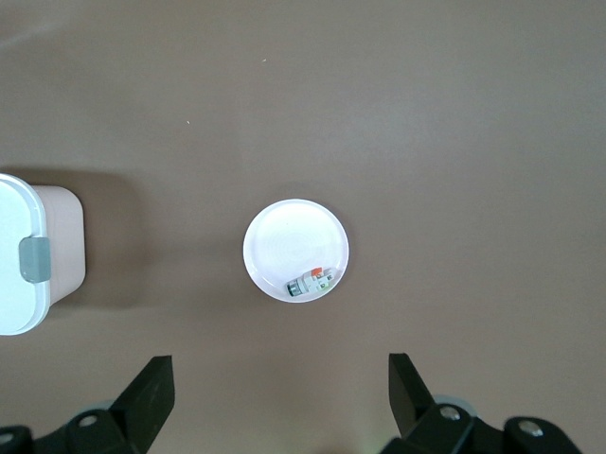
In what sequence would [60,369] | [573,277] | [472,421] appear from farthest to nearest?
[60,369] > [573,277] > [472,421]

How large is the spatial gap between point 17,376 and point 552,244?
1.04m

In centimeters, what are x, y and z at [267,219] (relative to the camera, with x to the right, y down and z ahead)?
(-6.6, -1.5, 64.7)

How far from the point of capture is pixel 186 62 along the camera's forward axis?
24.43 inches

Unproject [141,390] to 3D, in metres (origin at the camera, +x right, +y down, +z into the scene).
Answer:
(-0.055, 0.054, 0.121)

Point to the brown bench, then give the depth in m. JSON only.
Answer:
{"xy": [455, 123], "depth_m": 0.619}

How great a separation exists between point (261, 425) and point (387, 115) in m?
0.62

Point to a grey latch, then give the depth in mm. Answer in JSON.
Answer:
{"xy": [35, 261], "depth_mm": 514}

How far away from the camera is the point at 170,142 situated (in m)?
0.64

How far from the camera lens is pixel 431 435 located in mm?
95

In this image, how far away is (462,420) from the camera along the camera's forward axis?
0.10 metres

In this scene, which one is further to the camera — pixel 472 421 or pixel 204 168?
pixel 204 168

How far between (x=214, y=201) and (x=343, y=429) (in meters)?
0.50

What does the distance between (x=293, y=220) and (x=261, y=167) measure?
10.8 centimetres

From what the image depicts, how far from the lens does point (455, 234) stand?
0.65 metres

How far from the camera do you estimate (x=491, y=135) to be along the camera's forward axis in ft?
2.03

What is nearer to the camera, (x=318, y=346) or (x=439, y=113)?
(x=439, y=113)

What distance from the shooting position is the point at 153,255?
0.67 m

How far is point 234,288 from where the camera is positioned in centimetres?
67.3
